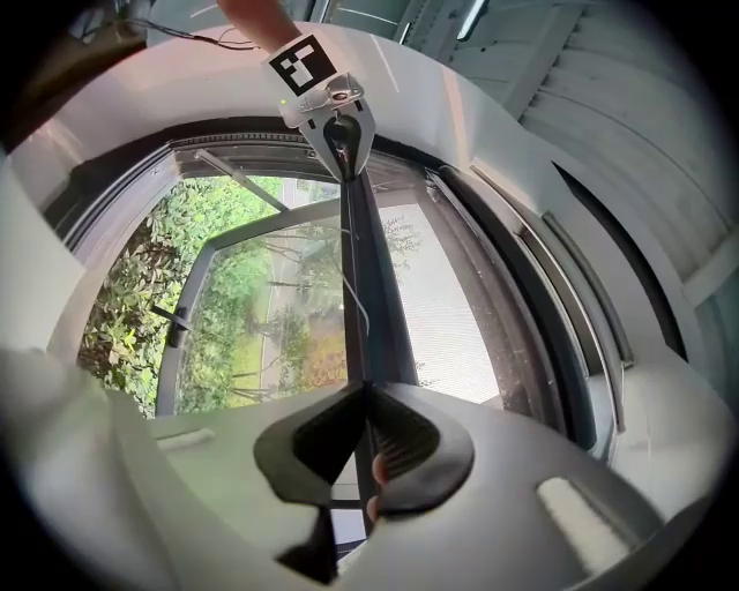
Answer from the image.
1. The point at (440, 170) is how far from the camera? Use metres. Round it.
0.42
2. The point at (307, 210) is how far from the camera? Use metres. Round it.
0.49
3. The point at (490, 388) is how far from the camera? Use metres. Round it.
0.24
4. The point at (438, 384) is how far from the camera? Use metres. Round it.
0.26
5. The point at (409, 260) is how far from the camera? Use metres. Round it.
0.39
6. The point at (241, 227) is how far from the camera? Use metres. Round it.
0.50
